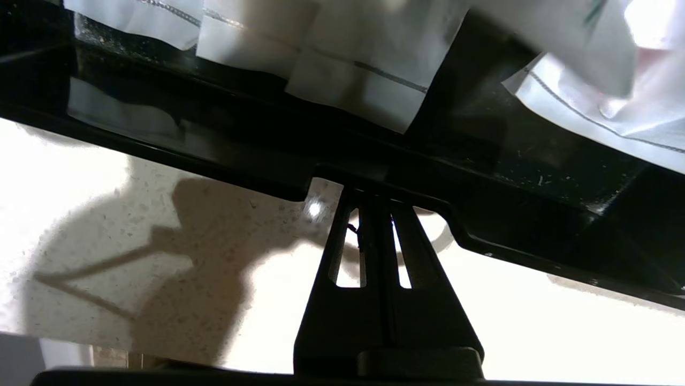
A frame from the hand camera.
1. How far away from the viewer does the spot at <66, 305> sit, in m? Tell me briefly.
Close to 0.192 metres.
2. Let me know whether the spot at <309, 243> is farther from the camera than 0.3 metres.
No.
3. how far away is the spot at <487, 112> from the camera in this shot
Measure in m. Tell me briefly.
About 0.132 metres.
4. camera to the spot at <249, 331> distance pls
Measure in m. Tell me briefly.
About 0.205 metres from the camera.
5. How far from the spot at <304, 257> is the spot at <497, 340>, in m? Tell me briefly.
Straight line: 0.135 metres.
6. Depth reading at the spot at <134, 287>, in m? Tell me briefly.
About 0.185 metres from the camera.
